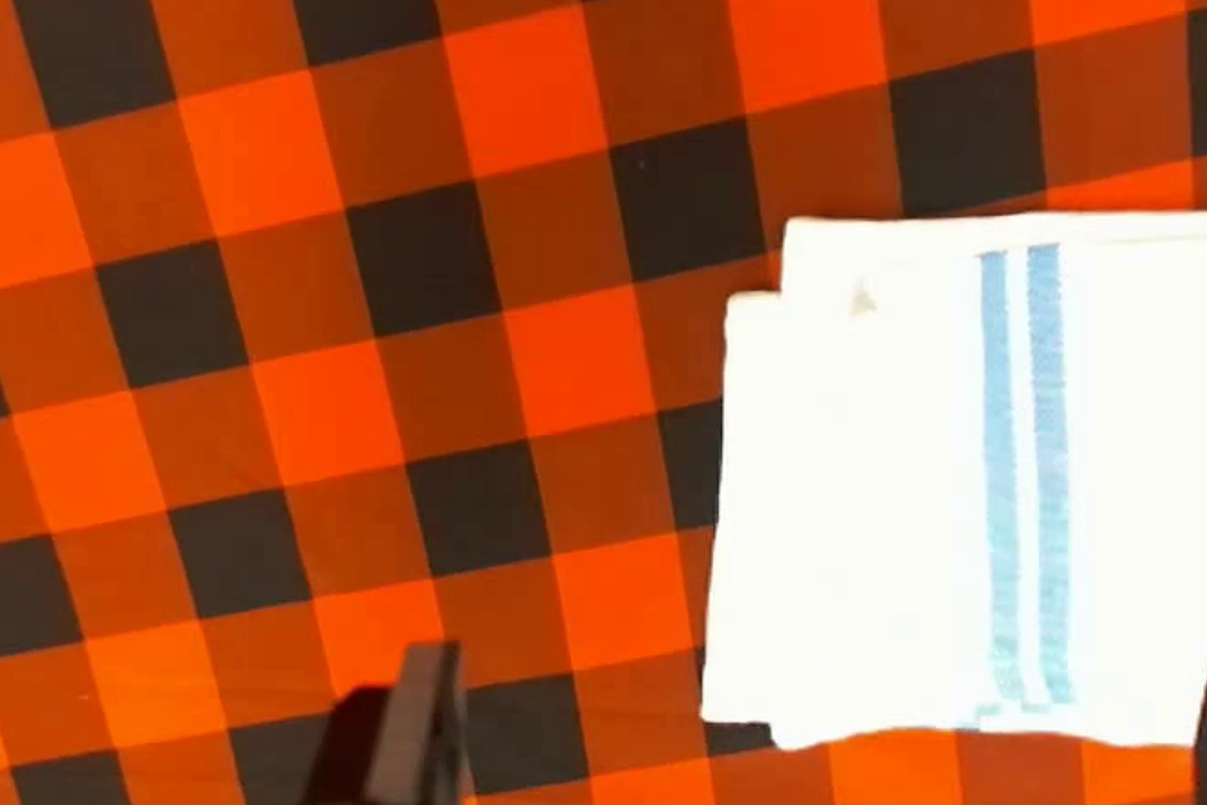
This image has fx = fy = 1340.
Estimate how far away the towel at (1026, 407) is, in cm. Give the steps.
Real span: about 15.7 cm
Edges: (1025, 214), (1028, 728)
Apparent span = sqrt((1028 - 1025)^2 + (728 - 214)^2) = 514 px
Depth = focal length * real span / apparent span = 1340 * 15.7 / 514 = 40.9 cm
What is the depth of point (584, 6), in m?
0.380
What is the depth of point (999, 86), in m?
0.376
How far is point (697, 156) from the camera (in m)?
0.390
